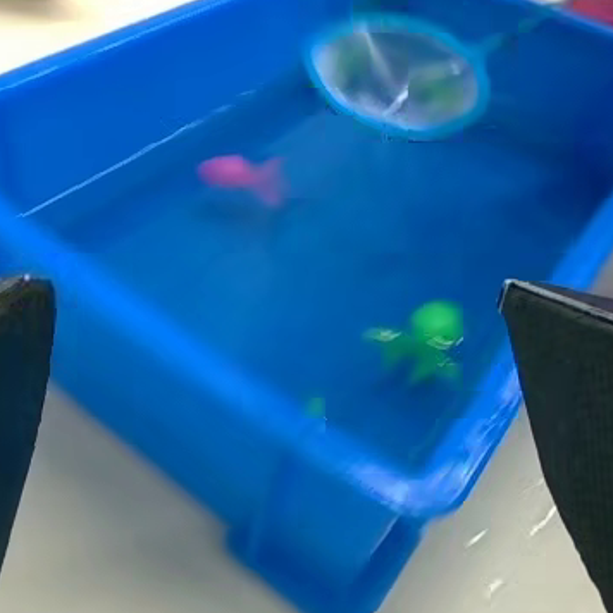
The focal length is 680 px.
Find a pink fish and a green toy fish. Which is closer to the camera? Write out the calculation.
Pink fish: at (229, 171), depth: about 30.1 cm
Green toy fish: at (436, 328), depth: about 23.5 cm
Compare the depths: 23.5 < 30.1
Answer: green toy fish
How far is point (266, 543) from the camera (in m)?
0.19
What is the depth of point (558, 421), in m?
0.08
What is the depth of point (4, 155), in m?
0.23
